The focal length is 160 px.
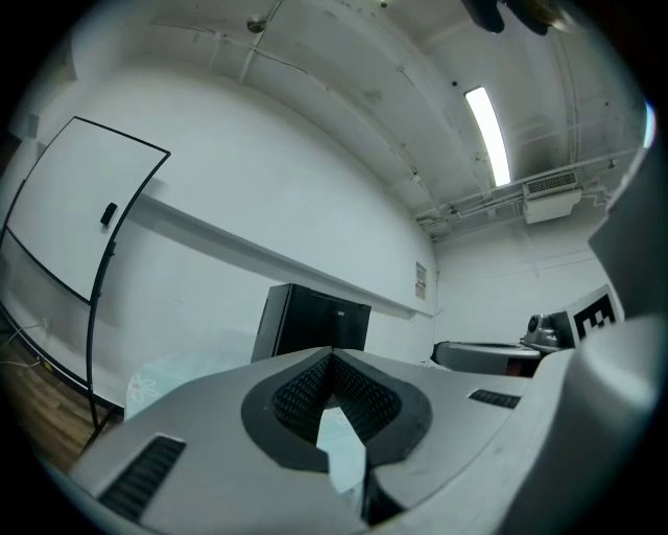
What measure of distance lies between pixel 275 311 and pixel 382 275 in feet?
4.16

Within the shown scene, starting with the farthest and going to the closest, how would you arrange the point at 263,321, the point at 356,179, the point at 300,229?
the point at 356,179
the point at 300,229
the point at 263,321

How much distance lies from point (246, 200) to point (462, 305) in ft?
10.11

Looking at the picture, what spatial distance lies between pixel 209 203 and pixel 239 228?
0.813 ft

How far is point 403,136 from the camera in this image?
1.46 metres

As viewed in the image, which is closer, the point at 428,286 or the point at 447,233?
the point at 428,286

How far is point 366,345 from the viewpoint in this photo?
4.938 ft

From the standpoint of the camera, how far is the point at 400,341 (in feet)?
6.15

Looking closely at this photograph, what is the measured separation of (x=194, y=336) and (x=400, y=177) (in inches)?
103.07

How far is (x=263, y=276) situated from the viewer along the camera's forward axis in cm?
105.3

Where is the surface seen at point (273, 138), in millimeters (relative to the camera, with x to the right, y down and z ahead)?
(-502, -1108, 1072)

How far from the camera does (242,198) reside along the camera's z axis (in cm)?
89.1

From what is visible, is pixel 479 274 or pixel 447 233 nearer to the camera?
pixel 479 274

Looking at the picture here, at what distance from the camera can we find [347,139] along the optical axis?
4.975 ft

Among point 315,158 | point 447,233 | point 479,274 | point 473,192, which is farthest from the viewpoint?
point 447,233

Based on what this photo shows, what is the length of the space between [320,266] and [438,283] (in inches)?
96.84

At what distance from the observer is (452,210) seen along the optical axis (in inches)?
70.67

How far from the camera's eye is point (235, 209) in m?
0.86

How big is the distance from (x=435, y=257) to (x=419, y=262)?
34.46 inches

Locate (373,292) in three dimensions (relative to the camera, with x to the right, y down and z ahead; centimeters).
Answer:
(38.7, 22.8, 149.0)

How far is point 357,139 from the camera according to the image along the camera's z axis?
149.6 centimetres

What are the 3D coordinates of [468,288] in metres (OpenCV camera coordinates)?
(2.202, 0.333, 2.105)

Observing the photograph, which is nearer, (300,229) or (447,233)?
(300,229)
